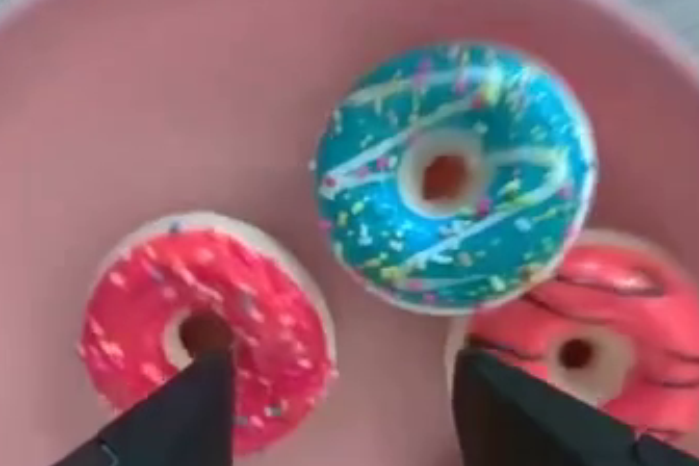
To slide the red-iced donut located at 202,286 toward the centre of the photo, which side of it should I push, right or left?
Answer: left
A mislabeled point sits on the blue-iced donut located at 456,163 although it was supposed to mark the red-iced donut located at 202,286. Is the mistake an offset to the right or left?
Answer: right
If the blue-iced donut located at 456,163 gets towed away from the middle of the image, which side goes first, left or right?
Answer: right
